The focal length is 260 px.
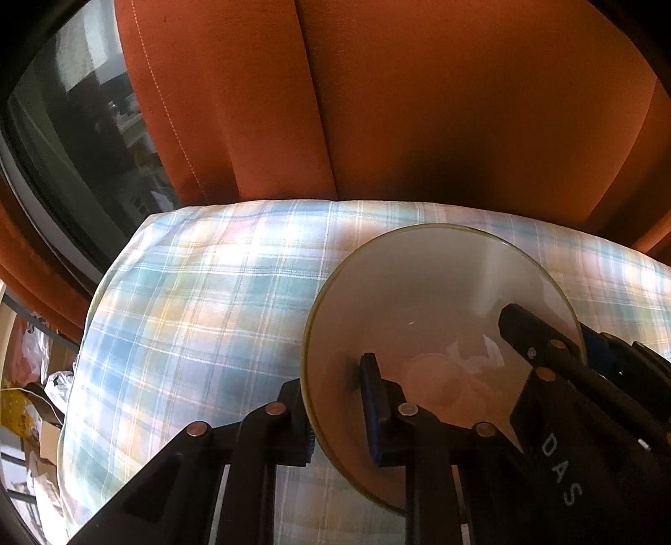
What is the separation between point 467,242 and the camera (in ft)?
0.371

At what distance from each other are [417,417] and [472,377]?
0.075 meters

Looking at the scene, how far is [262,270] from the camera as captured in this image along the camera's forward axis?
0.626 ft

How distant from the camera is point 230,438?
0.066m

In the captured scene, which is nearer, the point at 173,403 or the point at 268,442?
the point at 268,442

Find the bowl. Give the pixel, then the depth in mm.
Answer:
(419, 302), 125 mm

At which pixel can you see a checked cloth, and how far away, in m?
(201, 302), 0.180 m

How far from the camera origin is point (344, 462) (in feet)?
0.222

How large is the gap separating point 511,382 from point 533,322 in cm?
3.8

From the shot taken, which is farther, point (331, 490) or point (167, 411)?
point (167, 411)

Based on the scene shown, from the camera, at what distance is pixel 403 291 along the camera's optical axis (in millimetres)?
121

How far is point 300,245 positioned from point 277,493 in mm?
176

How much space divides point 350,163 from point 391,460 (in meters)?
0.206

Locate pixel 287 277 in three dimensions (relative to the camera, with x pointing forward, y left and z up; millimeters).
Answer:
(186, 37, 11)

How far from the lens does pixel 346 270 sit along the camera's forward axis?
0.343ft

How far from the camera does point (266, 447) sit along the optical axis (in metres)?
0.060

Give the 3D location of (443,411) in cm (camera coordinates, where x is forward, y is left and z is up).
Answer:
(12.2, -5.7, -6.5)

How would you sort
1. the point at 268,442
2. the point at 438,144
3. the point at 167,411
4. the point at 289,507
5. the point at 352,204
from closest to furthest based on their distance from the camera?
the point at 268,442 < the point at 289,507 < the point at 167,411 < the point at 438,144 < the point at 352,204

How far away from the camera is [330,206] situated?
0.213 metres

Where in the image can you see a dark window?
(84, 138)
